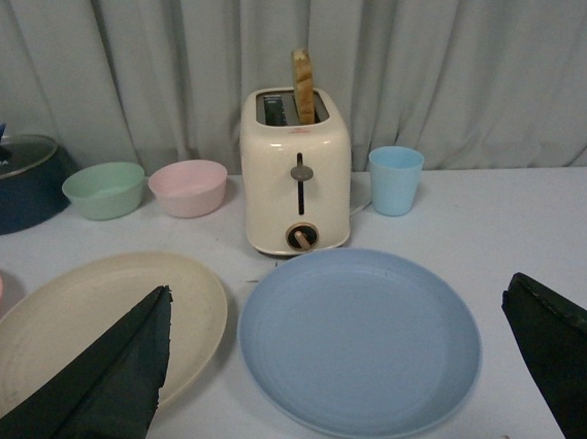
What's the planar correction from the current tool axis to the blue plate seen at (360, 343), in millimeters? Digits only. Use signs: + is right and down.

[62, 253]

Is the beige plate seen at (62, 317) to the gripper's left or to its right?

left

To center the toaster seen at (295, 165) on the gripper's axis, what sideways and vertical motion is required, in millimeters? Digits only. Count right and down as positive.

[-1, 128]

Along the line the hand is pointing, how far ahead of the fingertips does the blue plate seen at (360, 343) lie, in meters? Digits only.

0.197

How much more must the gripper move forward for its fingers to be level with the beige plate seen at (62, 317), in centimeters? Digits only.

23.0

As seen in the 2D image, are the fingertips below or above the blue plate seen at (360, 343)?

above

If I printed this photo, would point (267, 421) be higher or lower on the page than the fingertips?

lower

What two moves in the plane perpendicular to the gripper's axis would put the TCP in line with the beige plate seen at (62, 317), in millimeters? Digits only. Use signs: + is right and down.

[-246, 255]

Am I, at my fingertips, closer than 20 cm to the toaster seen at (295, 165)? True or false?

false

